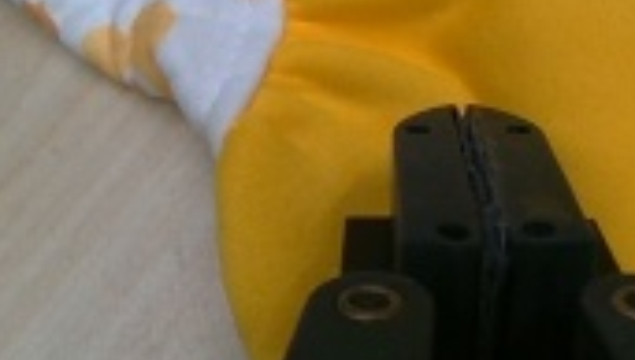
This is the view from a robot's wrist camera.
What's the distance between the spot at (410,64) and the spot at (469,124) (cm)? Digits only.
2

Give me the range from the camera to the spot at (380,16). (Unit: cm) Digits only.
11

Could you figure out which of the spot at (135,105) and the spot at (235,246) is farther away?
spot at (135,105)

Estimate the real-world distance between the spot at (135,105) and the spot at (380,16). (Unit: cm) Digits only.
4

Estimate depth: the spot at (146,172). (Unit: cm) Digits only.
13

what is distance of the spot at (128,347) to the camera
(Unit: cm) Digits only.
12

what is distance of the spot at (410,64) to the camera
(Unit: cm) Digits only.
11

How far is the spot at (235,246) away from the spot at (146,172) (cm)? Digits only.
3

